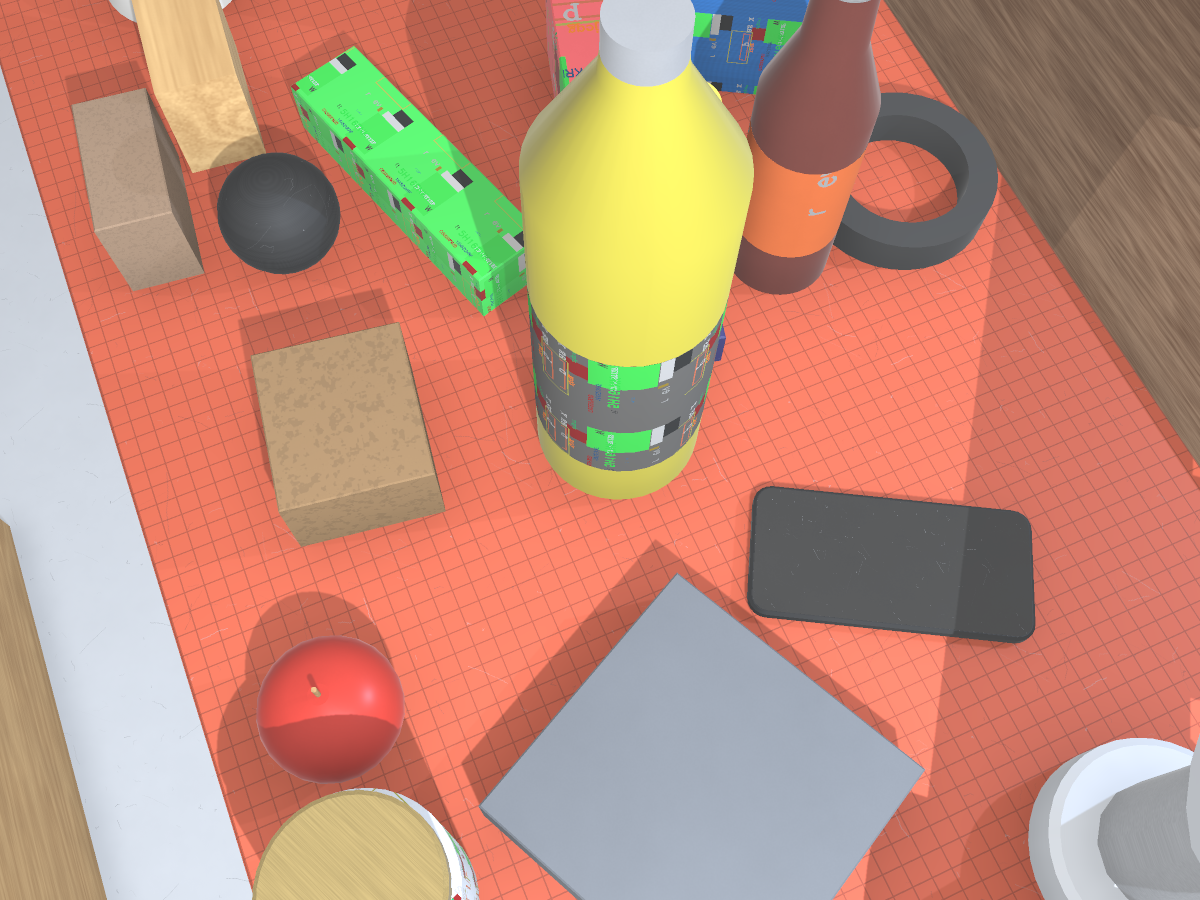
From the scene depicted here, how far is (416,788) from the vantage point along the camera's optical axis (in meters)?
0.588

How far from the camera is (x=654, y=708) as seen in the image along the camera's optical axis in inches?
22.28

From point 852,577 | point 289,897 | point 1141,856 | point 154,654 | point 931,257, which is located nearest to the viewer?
point 289,897

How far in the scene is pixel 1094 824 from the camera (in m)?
0.553

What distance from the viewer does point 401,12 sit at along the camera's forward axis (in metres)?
0.779

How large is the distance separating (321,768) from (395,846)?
0.310 feet

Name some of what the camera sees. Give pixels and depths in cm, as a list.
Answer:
- phone [891, 564]: 62.9 cm
- bottle [630, 251]: 43.1 cm

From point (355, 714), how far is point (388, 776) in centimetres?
6.2

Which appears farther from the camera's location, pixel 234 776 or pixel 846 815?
pixel 234 776

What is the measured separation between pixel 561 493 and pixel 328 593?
0.132 meters

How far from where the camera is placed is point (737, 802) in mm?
550

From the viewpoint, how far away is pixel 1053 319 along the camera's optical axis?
2.288ft

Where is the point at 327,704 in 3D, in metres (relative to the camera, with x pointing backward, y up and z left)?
(-0.541, -0.114, 0.122)

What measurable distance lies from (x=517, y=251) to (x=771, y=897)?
1.158 ft

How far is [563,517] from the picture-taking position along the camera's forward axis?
0.644 m

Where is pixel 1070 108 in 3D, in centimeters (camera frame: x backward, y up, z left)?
(-92.6, 26.1, -35.9)

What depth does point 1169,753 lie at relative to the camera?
566mm

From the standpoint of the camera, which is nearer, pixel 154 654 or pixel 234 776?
pixel 234 776
